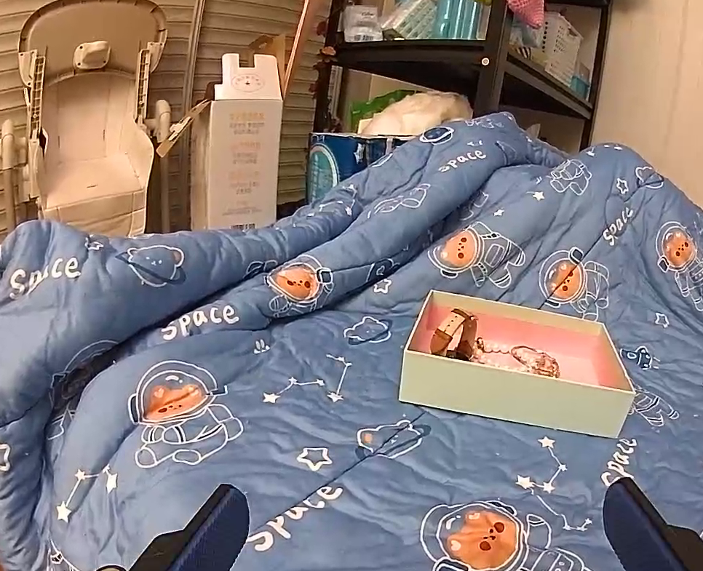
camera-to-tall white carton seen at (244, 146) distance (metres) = 0.671
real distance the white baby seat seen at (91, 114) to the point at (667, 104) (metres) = 1.823
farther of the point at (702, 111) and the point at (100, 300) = point at (702, 111)
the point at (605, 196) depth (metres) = 0.523
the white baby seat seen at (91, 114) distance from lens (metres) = 1.151
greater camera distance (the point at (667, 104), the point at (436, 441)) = point at (667, 104)
